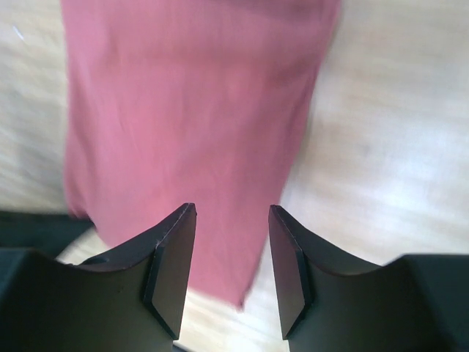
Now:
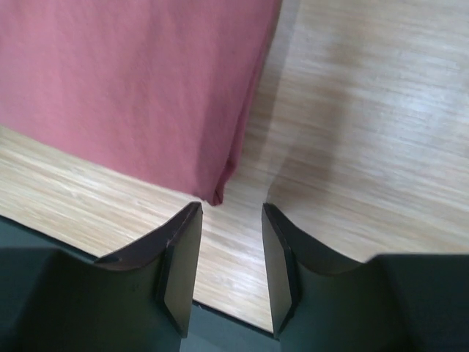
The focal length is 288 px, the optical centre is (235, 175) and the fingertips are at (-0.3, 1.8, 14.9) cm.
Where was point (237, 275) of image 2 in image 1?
[247, 344]
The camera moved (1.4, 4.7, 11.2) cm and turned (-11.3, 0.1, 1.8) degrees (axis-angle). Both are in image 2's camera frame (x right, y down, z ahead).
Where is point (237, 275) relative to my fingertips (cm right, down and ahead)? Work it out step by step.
Match in image 1: (247, 344)
Lens distortion: too large to triangulate
Depth by eye ≈ 18.1 cm
Right of the camera = (x − centre x) × depth ÷ focal length = (237 − 235) × 18.1 ÷ 288 = 0.1 cm
Down from the camera = (y − centre y) × depth ÷ focal length = (275 − 175) × 18.1 ÷ 288 = 6.3 cm
Offset = (right, down, depth) − fingertips = (0.1, 6.3, 18.1) − (-0.3, 1.8, 14.9) = (0.4, 4.5, 3.2) cm
Is that point where the fingertips would close? no
